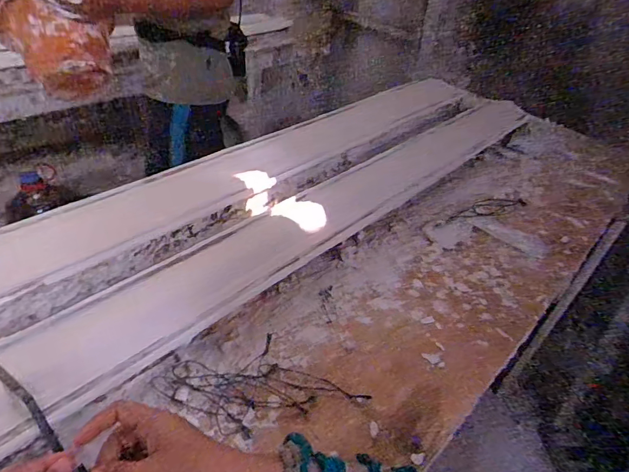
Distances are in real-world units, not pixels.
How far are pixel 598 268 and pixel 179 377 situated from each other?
806 mm

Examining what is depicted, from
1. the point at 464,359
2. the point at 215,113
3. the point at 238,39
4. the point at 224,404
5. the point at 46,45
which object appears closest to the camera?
the point at 224,404

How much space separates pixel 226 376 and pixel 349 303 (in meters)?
0.210

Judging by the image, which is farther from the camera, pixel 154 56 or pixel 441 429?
pixel 154 56

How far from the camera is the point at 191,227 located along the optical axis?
699mm

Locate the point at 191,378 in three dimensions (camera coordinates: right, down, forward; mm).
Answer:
(-147, 170, 514)

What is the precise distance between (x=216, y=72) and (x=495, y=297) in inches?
39.47

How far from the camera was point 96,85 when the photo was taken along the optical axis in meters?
1.037

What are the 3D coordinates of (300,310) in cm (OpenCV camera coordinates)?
(-2.1, 10.7, 61.8)

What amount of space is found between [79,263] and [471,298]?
57.6cm

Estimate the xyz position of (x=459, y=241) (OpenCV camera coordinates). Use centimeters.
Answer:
(25.9, 0.9, 77.1)

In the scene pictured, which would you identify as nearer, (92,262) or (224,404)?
(224,404)

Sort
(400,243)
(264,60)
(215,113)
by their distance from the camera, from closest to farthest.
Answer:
(400,243)
(215,113)
(264,60)

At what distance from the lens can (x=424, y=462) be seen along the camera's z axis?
476 millimetres

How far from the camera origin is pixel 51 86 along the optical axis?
1.023 m

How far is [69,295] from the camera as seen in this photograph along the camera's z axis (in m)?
0.586

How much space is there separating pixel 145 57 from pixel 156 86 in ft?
0.272

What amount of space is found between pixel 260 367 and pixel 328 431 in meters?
0.114

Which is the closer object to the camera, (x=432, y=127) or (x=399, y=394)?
(x=399, y=394)

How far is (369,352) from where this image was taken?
1.879 feet

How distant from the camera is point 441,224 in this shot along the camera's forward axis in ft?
2.606

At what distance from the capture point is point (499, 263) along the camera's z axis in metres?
0.734

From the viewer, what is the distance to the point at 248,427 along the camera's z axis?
0.481m
